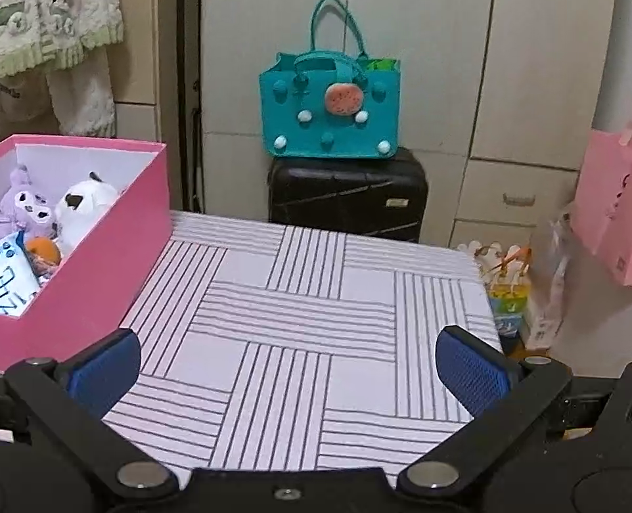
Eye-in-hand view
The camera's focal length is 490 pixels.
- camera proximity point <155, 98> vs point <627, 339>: Point <627, 339>
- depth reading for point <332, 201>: 40.1 in
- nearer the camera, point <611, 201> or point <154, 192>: Point <154, 192>
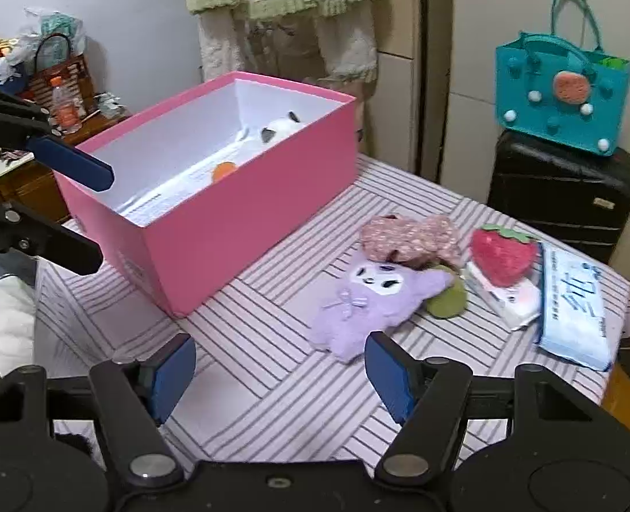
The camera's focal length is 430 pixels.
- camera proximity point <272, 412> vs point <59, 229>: Point <59, 229>
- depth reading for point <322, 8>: 39.3 in
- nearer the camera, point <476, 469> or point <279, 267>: Point <476, 469>
